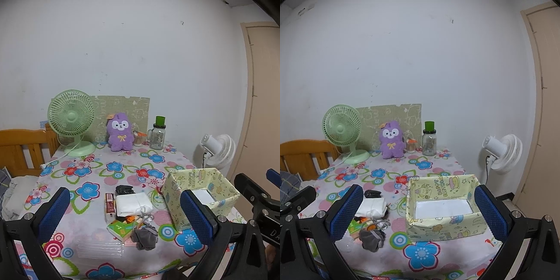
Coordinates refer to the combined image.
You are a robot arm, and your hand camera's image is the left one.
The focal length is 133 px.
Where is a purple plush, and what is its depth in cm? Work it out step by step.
Position in the image: (119, 133)
Opposite edges: (108, 133), (132, 130)
Size in pixels = sqrt((132 - 108)**2 + (133 - 130)**2) = 24 px
Physical size ~ 12.8 cm
Distance = focal length * physical size / size in pixels = 133 * 12.8 / 24 = 70.9 cm
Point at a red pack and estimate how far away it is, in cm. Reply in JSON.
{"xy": [110, 203], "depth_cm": 31.4}
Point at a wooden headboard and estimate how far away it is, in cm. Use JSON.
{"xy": [11, 148], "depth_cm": 67.4}
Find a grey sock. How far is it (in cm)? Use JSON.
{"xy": [144, 235], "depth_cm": 24.1}
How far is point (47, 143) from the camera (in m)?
0.72
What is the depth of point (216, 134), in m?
0.95
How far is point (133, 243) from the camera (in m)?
0.25
